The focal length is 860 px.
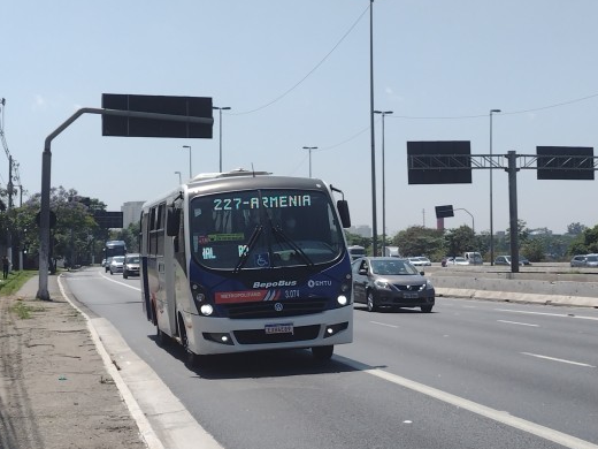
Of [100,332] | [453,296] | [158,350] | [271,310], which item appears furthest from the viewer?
[453,296]

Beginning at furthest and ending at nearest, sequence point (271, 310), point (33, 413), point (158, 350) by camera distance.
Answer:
point (158, 350)
point (271, 310)
point (33, 413)

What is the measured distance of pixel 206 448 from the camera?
7965 mm

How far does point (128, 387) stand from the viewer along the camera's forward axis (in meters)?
11.7

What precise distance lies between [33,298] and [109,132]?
6.96 metres

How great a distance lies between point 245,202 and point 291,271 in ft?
4.28

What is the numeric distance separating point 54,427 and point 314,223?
17.8 ft

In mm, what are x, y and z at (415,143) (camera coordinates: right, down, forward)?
(6647, -4613, 49282)

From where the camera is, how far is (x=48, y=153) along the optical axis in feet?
102

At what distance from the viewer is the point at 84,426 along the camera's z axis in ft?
28.7

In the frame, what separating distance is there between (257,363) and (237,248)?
234 centimetres

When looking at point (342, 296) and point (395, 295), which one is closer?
point (342, 296)

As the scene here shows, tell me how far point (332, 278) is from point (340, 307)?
474mm

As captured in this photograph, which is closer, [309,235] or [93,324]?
[309,235]

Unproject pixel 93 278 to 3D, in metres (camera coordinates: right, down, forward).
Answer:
(-15.23, 3.97, 63.84)

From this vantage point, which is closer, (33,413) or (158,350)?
(33,413)

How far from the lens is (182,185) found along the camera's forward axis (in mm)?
13790

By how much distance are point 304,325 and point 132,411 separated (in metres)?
3.57

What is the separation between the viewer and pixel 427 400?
33.1 feet

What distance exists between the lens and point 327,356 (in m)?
13.5

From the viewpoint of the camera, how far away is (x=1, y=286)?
43.6 m

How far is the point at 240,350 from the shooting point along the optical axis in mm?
12277

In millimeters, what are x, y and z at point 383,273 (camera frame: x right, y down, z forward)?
(2551, 1476, 26018)
